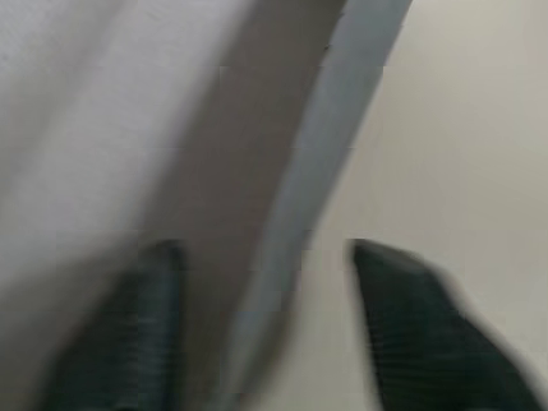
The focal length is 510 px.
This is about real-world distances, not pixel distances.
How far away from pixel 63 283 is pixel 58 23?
0.06m

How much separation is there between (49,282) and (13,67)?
0.168 ft

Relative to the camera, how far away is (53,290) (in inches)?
3.83

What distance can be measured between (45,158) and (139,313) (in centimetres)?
5.2

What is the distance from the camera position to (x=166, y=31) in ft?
0.40

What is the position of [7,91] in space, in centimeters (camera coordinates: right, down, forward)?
(-6.0, -2.6, 10.8)

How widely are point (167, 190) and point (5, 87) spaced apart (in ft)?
0.14

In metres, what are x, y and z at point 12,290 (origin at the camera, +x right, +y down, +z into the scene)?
(-0.052, 0.017, 0.095)

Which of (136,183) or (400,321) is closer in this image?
(400,321)

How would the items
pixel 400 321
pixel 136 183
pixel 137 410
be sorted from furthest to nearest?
pixel 136 183, pixel 400 321, pixel 137 410

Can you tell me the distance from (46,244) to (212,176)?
0.126 feet

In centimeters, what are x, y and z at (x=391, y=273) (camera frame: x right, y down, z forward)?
(2.0, 1.2, 8.7)

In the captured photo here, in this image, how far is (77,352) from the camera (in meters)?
0.07

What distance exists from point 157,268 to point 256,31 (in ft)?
0.23

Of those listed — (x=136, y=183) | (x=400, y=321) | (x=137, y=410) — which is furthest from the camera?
(x=136, y=183)

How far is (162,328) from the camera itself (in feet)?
0.24

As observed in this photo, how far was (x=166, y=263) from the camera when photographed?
0.309 feet

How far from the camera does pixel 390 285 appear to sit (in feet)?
0.28

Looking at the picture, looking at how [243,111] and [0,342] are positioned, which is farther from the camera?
[243,111]

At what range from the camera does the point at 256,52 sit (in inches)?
5.00

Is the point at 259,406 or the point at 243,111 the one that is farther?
the point at 243,111

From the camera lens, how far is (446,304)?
3.11 inches

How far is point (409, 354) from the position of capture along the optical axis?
7.5cm
